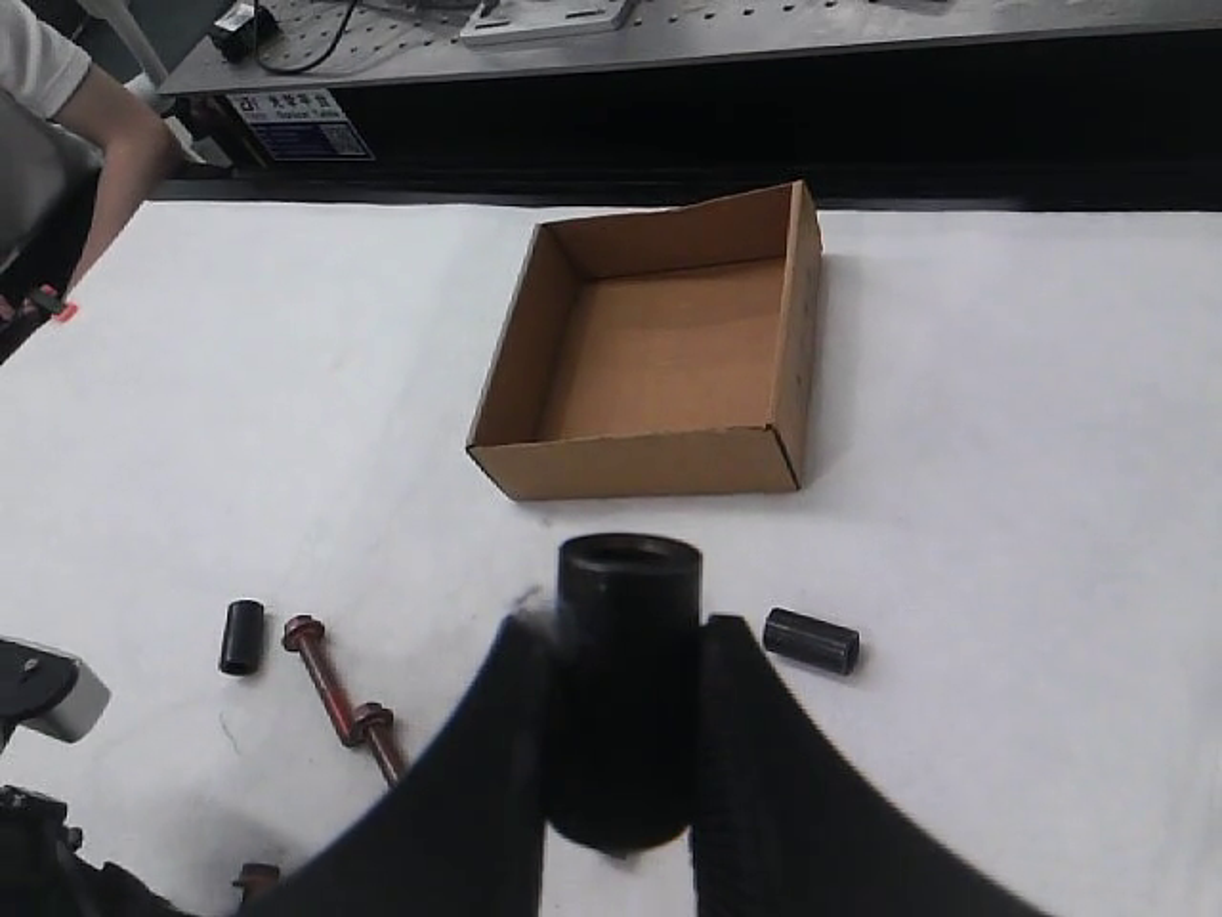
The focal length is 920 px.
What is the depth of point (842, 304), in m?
0.461
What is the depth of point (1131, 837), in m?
0.294
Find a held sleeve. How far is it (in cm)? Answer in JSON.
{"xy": [627, 717], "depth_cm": 10.5}
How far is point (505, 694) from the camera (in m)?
0.093
